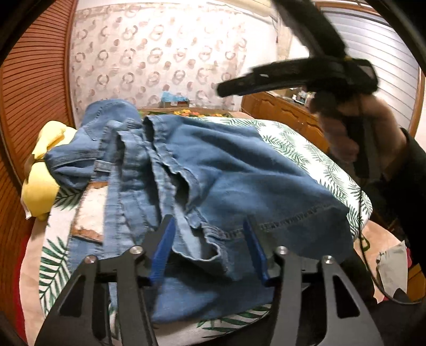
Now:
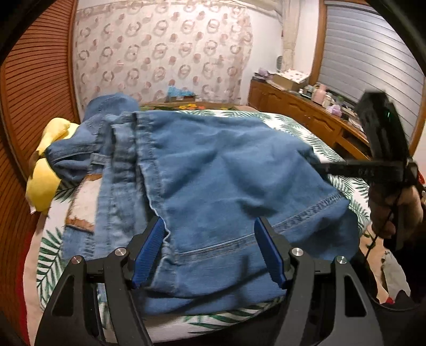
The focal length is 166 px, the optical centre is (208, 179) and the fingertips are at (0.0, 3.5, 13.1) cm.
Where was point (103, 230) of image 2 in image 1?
[112, 240]
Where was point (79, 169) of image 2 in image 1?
[81, 176]
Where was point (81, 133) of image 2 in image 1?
[80, 138]
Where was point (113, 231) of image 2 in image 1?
[123, 241]
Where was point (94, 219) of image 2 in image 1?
[102, 229]
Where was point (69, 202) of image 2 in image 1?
[72, 211]
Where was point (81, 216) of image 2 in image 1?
[87, 226]
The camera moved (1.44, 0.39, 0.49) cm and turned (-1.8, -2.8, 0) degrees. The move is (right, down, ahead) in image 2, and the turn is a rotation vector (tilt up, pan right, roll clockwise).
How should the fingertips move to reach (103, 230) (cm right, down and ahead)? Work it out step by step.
Match in image 1: (112, 240)
Lens distortion: too large to triangulate
Depth ≈ 11.1 cm
Right of the camera ≈ -8.6 cm
Down from the camera ≈ 4.2 cm
Offset = (right, down, depth) - fingertips = (-8.6, 4.2, 11.1) - (0.0, 3.5, 13.1) = (-8.6, 0.7, -2.0) cm
Between the fingers? no
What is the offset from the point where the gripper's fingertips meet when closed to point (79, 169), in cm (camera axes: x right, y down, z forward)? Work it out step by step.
Match in image 1: (81, 176)
Lens distortion: too large to triangulate
Depth ≈ 16.3 cm
Right of the camera ≈ -16.4 cm
Down from the camera ≈ -1.2 cm
Offset = (right, down, depth) - fingertips = (-16.4, -1.2, 16.3) - (0.0, 3.5, 13.1) = (-16.4, -4.7, 3.2) cm
Between the fingers? no
